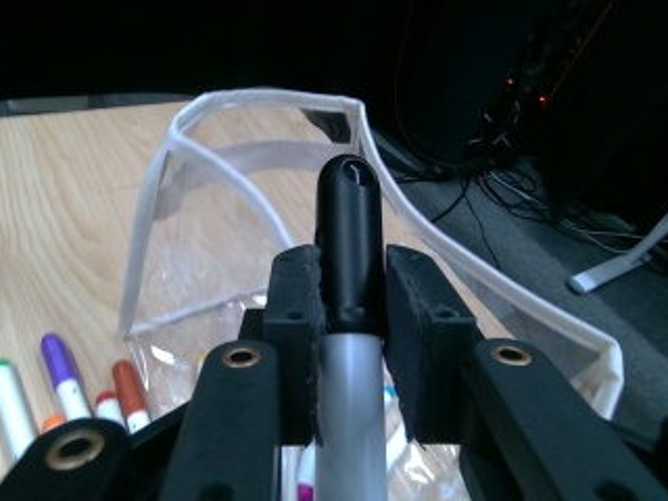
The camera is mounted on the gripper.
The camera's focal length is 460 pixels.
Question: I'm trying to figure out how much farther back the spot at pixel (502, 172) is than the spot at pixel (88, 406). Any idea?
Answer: Around 172 centimetres deeper.

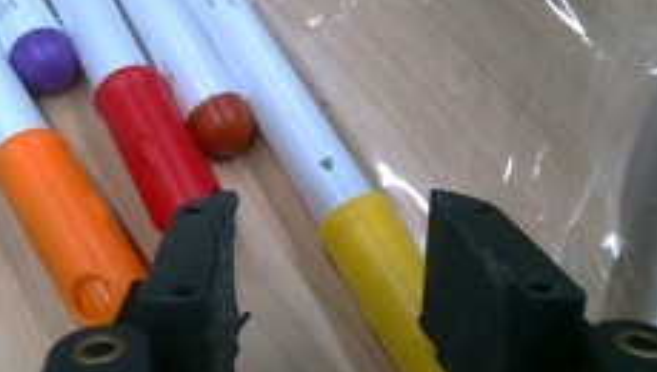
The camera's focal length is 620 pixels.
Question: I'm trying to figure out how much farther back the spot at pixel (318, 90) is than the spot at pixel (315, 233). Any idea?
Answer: Around 2 centimetres deeper.

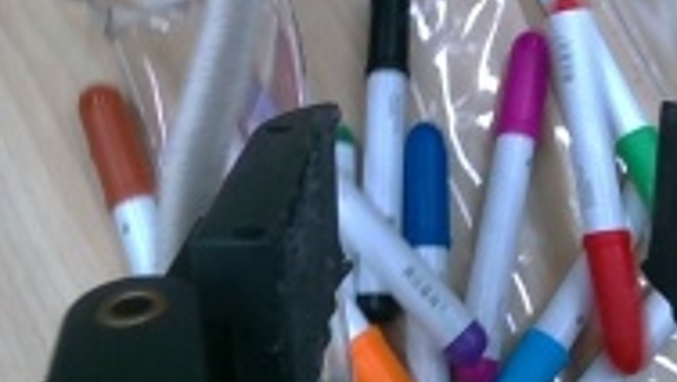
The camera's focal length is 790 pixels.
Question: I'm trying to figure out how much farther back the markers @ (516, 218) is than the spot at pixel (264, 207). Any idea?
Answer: Around 20 centimetres deeper.

